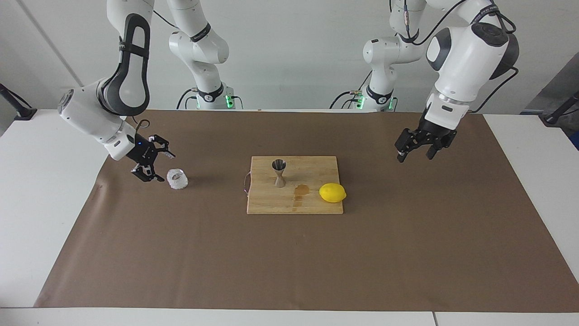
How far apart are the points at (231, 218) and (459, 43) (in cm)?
78.7
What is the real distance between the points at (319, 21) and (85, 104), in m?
1.271
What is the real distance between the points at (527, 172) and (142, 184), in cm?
146.5
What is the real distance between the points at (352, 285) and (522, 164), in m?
0.865
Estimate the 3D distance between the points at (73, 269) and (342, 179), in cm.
91.2
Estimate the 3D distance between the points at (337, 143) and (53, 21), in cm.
168.4
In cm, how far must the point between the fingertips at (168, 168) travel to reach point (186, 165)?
13.2
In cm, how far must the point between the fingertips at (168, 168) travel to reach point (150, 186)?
14.0
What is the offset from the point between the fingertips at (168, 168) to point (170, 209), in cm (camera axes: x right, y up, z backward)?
-0.4, -14.3, -2.3
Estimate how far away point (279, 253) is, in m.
0.876
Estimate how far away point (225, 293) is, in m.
0.806
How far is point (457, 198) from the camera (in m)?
0.998
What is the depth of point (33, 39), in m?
1.594
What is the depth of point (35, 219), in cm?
92.9
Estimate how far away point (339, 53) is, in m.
1.714
